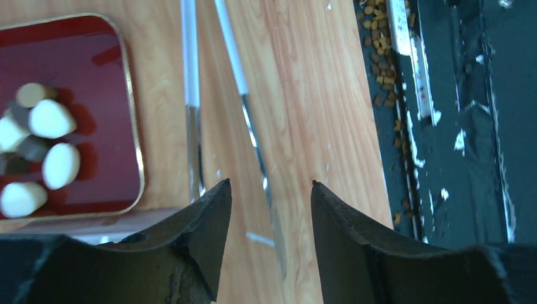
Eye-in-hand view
(1) what sideways move puts the gripper in line with the red tray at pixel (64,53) (inches)? A rough figure will do. Tell me briefly.
Solution: From here, 7 inches left.
(2) sideways offset the chocolate at pixel (34,147) vs gripper
I need it in inches. A rough figure will do. Tell me briefly.
Solution: About 8 inches left, I think.
(3) Advance the TCP 2.4 inches along its approach direction: would it remain short of the red tray? Write 1 for yes and 0 for no.
Solution: 1
(4) How far is the chocolate at pixel (34,147) beyond where the jaws currently end, along the gripper axis (inches)? A rough figure will do. Tell me briefly.
Solution: Something like 3 inches.
